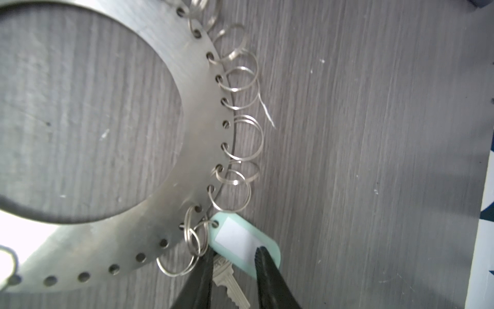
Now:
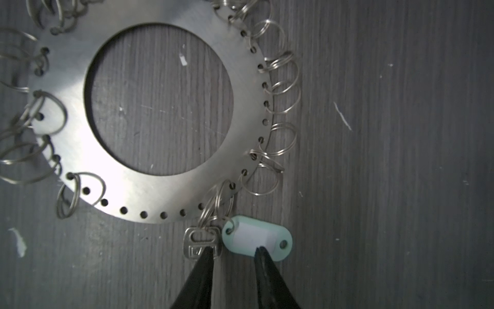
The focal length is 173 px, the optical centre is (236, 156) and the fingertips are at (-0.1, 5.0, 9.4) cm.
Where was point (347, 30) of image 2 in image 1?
[280, 8]
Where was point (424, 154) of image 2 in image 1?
[344, 161]
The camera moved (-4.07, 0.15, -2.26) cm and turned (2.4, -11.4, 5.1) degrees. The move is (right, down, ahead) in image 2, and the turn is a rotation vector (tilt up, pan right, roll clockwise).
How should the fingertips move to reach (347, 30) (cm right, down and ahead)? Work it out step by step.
In image 1: (280, 8)
Lens distortion: small
Corrected for the turn = (280, 8) rotated by (-2.4, 11.4, -5.1) degrees = (303, 6)
Parallax in x = 303 - 347 = -44 px
Pixels from centre = 303 - 236 = 67 px
Depth = (focal length · move right - pixels from centre · move ahead) / parallax = (173 · (-4.07) - 67 · (-2.26)) / (-44) = (-704.11 - (-151.42)) / (-44) = -552.69 / (-44) = 12.6 cm
Right of the camera ≈ 8.1 cm
Down from the camera ≈ -8.6 cm
From the fingertips = (right, down, depth) - fingertips = (8.1, -8.6, 12.6) - (-0.1, 5.0, 9.4) = (8.2, -13.6, 3.2) cm
If I closed now, would that point be between the fingertips? no
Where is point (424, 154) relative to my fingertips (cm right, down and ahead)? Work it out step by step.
In image 1: (344, 161)
Lens distortion: small
Corrected for the turn = (344, 161) rotated by (-2.4, 11.4, -5.1) degrees = (400, 157)
Parallax in x = 400 - 424 = -24 px
Pixels from centre = 400 - 236 = 164 px
Depth = (focal length · move right - pixels from centre · move ahead) / parallax = (173 · (-4.07) - 164 · (-2.26)) / (-24) = (-704.11 - (-370.64)) / (-24) = -333.47 / (-24) = 13.9 cm
Right of the camera ≈ 15.3 cm
Down from the camera ≈ -0.2 cm
From the fingertips = (right, down, depth) - fingertips = (15.3, -0.2, 13.9) - (-0.1, 5.0, 9.4) = (15.4, -5.2, 4.5) cm
If I closed now, would that point be between the fingertips? no
